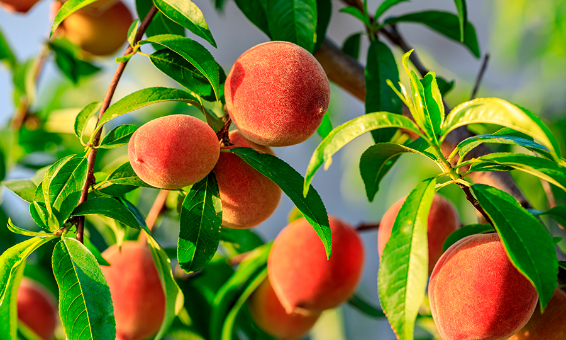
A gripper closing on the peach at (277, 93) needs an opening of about 7.0 cm.
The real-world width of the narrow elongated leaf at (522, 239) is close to 2.4 cm.
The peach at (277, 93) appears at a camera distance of 40.9 cm.
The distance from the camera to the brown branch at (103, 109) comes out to 43.4 cm.
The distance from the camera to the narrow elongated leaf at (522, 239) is 35.6 cm.
